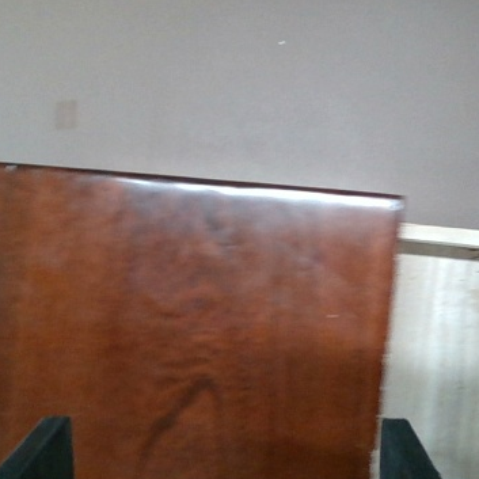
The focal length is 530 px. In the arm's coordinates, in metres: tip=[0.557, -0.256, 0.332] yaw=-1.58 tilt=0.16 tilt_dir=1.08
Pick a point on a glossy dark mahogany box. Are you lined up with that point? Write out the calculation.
Glossy dark mahogany box: at (173, 357)
Spot straight below the gripper: (273, 345)
Gap right in the image ≈ -0.059 m
Gap up in the image ≈ -0.008 m
Image right, in the arm's axes = (cos(yaw), sin(yaw)) = (cos(-1.58), sin(-1.58)) = (-0.009, -1.000)
Image up, in the arm's axes = (-sin(yaw), cos(yaw)) = (1.000, -0.009)
Move = gap right * image right + gap up * image up = -0.059 * (-0.009, -1.000) + (-0.008) * (1.000, -0.009) = (-0.007, 0.059) m
Goal = tip + move = (0.557, -0.256) + (-0.007, 0.059) = (0.550, -0.197) m
Distance to move = sqrt((-0.007)^2 + 0.059^2) = 0.059 m
Lined up (within 0.02 m)? 0.059 >= 0.02, so no
